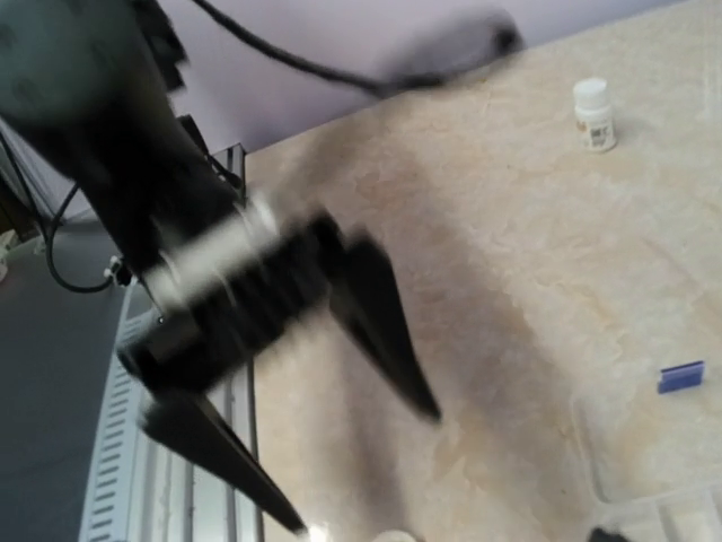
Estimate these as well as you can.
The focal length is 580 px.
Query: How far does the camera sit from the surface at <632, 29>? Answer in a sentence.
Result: Along the camera's viewing axis, the surface at <632, 29> is 665 millimetres out.
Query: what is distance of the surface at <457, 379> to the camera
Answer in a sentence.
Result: From the lens, the surface at <457, 379> is about 347 millimetres away.
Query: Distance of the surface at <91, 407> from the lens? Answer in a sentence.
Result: The distance between the camera and the surface at <91, 407> comes out to 434 millimetres.
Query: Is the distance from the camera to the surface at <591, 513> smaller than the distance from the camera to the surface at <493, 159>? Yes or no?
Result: Yes
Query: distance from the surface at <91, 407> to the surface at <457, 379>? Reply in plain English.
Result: Straight-line distance, the surface at <91, 407> to the surface at <457, 379>: 292 millimetres.
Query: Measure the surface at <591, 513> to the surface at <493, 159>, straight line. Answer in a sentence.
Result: As the crow flies, the surface at <591, 513> to the surface at <493, 159> is 350 millimetres.
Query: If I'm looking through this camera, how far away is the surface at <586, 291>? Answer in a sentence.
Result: The estimated depth of the surface at <586, 291> from the camera is 365 millimetres.
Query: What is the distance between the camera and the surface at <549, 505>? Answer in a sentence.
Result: The distance from the camera to the surface at <549, 505> is 266 millimetres.
